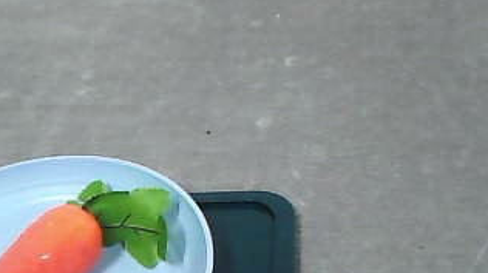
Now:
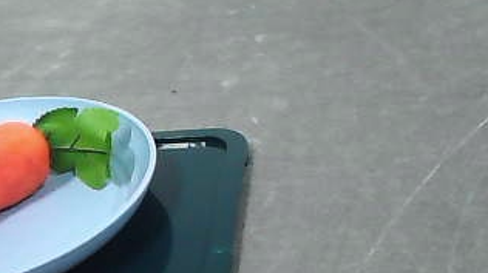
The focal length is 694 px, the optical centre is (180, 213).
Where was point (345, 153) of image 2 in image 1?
[392, 223]
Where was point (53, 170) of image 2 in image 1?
[104, 247]
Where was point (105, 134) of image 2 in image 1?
[157, 216]
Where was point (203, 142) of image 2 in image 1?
[248, 207]
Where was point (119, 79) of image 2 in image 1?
[149, 113]
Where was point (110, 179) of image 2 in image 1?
[162, 258]
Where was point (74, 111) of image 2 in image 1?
[125, 193]
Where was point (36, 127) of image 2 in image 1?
[86, 209]
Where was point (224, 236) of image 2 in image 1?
out of view
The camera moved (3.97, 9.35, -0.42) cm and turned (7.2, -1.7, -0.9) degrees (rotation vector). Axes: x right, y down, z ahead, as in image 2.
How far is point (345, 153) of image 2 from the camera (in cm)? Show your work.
In image 1: (392, 223)
Lens distortion: small
Corrected for the turn = (392, 223) rotated by (-7.2, 1.7, 0.9) degrees = (416, 315)
Parallax in y = 315 - 153 = 162 px
Pixels from centre = 315 - 213 = 102 px
Depth = (focal length * move down - pixels from centre * move ahead) / parallax = (694 * 9.35 - 102 * (-0.42)) / 162 = (6488.9 - (-42.84)) / 162 = 6531.74 / 162 = 40.3 cm
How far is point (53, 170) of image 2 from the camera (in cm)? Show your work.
In image 1: (104, 247)
Lens distortion: small
Corrected for the turn = (104, 247) rotated by (-7.2, 1.7, 0.9) degrees = (123, 334)
Parallax in y = 334 - 170 = 164 px
Pixels from centre = 334 - 213 = 121 px
Depth = (focal length * move down - pixels from centre * move ahead) / parallax = (694 * 9.35 - 121 * (-0.42)) / 164 = (6488.9 - (-50.82)) / 164 = 6539.72 / 164 = 39.9 cm
